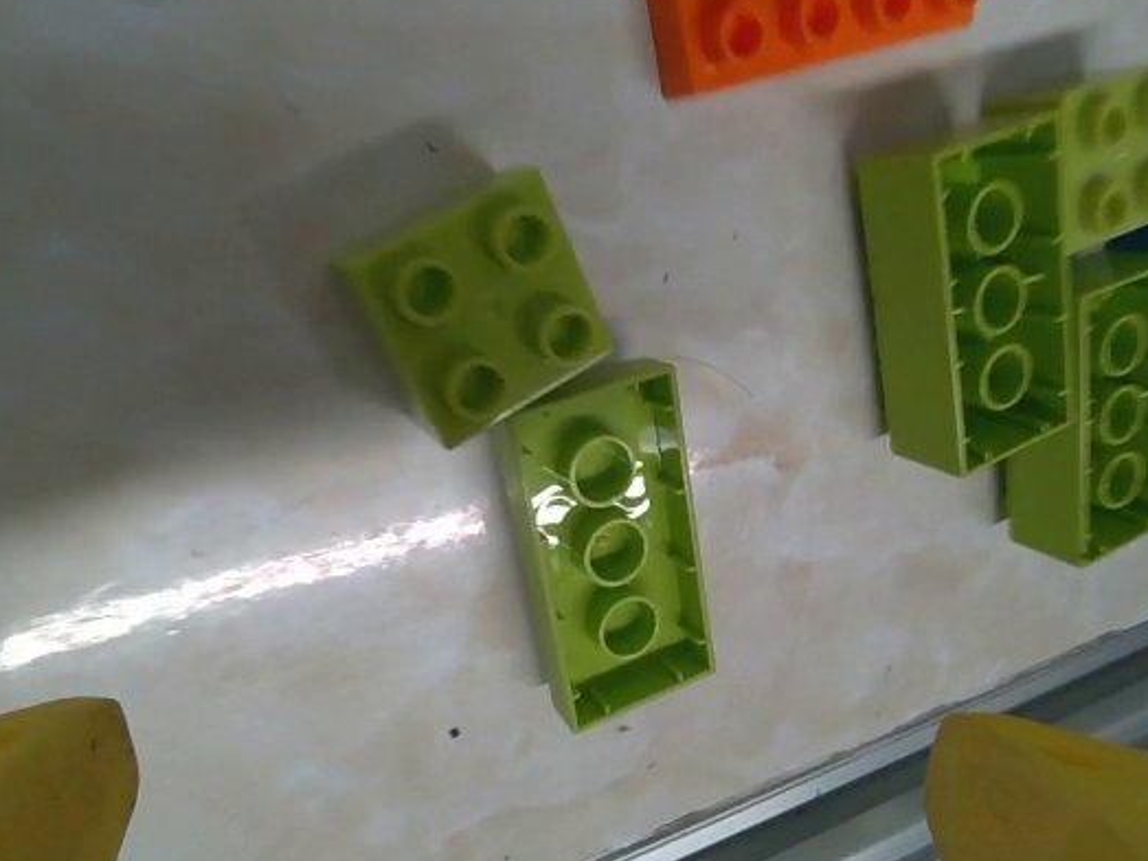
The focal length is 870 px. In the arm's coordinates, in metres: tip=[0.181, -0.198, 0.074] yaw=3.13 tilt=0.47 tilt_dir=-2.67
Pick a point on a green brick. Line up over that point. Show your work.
Green brick: at (1089, 490)
Going straight down, the gripper lands at: (380, 548)
Error right in the image ≈ 0.156 m
Error up in the image ≈ -0.002 m
Image right, in the arm's axes = (cos(yaw), sin(yaw)) = (cos(3.13), sin(3.13)) = (-1.000, 0.012)
Image up, in the arm's axes = (-sin(yaw), cos(yaw)) = (-0.012, -1.000)
Move = error right · image right + error up · image up = 0.156 · (-1.000, 0.012) + (-0.002) · (-0.012, -1.000) = (-0.156, 0.004) m
New position = tip + move = (0.181, -0.198) + (-0.156, 0.004) = (0.025, -0.194) m
Length of the move = √((-0.156)² + 0.004²) = 0.156 m
Lined up already (within 0.02 m)? 0.156 ≥ 0.02, so no
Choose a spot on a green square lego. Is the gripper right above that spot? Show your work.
Green square lego: at (1103, 130)
Going straight down, the gripper lands at: (380, 548)
Error right in the image ≈ 0.135 m
Error up in the image ≈ 0.074 m
Image right, in the arm's axes = (cos(yaw), sin(yaw)) = (cos(3.13), sin(3.13)) = (-1.000, 0.012)
Image up, in the arm's axes = (-sin(yaw), cos(yaw)) = (-0.012, -1.000)
Move = error right · image right + error up · image up = 0.135 · (-1.000, 0.012) + 0.074 · (-0.012, -1.000) = (-0.136, -0.072) m
New position = tip + move = (0.181, -0.198) + (-0.136, -0.072) = (0.045, -0.270) m
Length of the move = √((-0.136)² + (-0.072)²) = 0.154 m
Lined up (within 0.02 m)? 0.154 ≥ 0.02, so no
